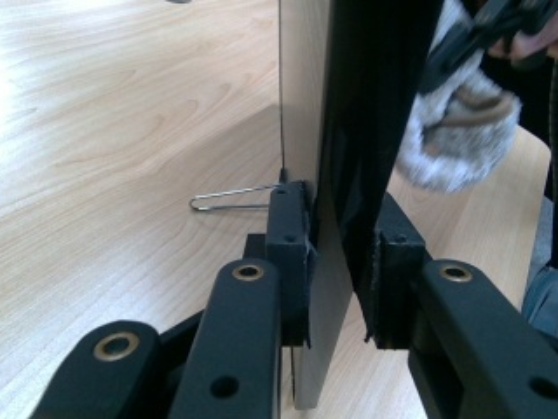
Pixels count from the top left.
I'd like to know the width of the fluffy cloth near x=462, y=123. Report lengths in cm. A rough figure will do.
~7 centimetres

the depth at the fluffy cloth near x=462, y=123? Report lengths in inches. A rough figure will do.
~8 inches

